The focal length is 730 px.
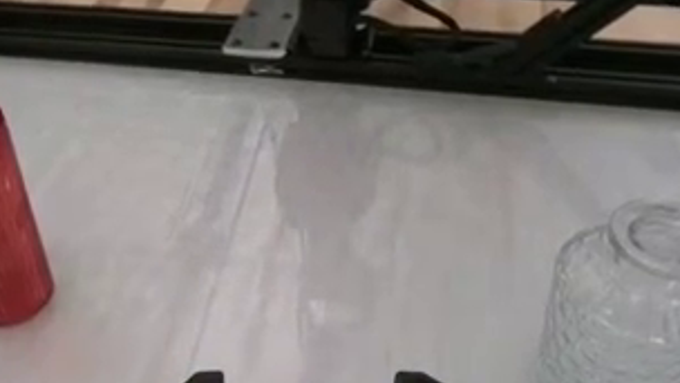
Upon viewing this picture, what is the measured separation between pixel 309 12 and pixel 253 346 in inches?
11.72

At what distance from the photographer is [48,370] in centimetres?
35.2

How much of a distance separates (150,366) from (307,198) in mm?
165

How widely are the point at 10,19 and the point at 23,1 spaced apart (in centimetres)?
4.7

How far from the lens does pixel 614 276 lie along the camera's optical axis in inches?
12.00

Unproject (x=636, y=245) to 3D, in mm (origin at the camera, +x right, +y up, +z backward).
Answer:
(115, -22, -301)

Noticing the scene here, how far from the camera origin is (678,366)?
0.31m

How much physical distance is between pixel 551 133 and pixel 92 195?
1.071 ft

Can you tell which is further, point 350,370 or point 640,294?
point 350,370

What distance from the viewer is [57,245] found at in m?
0.43

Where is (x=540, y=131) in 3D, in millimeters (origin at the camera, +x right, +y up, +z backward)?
(141, 41, -553)

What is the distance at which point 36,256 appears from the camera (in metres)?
0.38

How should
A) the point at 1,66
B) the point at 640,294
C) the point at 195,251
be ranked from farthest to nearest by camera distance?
the point at 1,66
the point at 195,251
the point at 640,294

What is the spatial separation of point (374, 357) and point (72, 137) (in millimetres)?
291

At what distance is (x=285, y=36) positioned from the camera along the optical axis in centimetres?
61.1

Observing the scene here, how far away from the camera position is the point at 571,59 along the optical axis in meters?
0.60

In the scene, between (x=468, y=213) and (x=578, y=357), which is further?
(x=468, y=213)

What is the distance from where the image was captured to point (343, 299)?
40.7 cm

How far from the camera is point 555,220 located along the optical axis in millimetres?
472

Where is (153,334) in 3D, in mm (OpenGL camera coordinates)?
(-101, -77, -376)

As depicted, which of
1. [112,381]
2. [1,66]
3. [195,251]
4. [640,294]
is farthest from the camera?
[1,66]

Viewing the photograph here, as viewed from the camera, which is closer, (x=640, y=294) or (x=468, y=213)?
(x=640, y=294)

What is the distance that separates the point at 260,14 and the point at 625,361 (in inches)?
17.40
